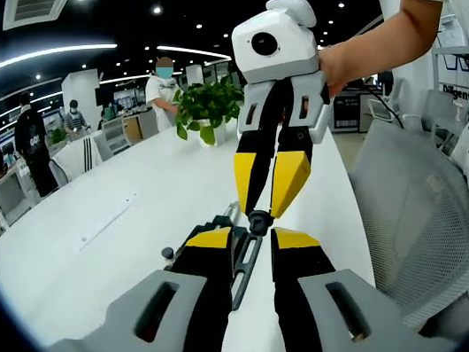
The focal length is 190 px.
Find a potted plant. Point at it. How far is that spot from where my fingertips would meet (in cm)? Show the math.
Where the fingertips would meet: pixel (254, 237), depth ≈ 11.6 cm
Potted plant: pixel (208, 105), depth ≈ 76.4 cm
Forward = object depth - fingertip depth = 76.4 - 11.6 = 64.8 cm
Right of the fingertips ≈ -17.5 cm
Down from the fingertips ≈ -24.2 cm
Straight-line distance = √(forward² + right² + down²) = √(64.8² + (-17.5)² + (-24.2)²) = 71.4 cm
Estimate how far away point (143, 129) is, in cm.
466.6
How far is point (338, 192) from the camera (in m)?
0.390
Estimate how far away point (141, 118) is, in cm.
459.8
